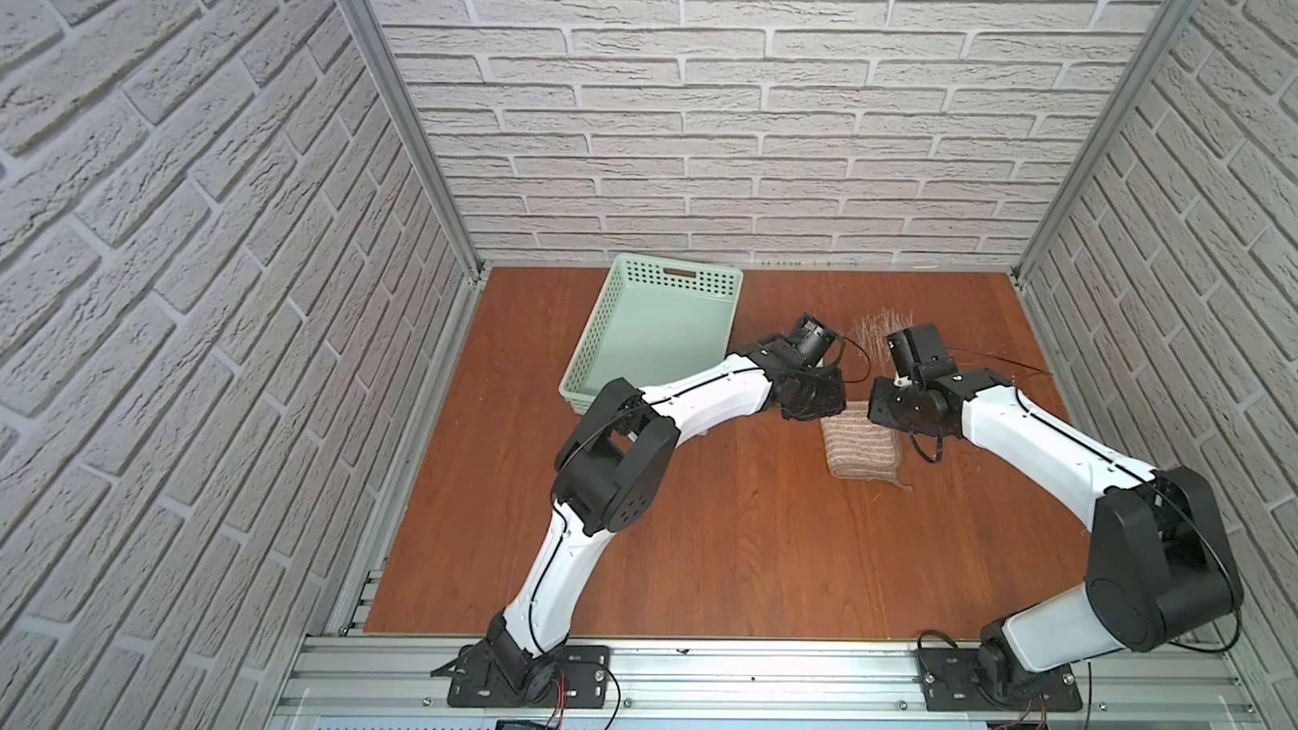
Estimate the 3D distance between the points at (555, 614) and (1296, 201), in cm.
96.6
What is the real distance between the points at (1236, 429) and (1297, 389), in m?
0.10
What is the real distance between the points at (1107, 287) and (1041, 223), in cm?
21.1
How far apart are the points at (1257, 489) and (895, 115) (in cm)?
73.2
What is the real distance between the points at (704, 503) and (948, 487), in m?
0.39
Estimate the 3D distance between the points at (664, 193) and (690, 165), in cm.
8.2
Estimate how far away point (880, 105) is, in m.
0.99
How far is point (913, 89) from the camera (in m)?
0.97
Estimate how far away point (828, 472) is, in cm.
92.9
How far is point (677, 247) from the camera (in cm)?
123.2
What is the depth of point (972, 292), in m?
1.22
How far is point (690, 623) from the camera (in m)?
0.80
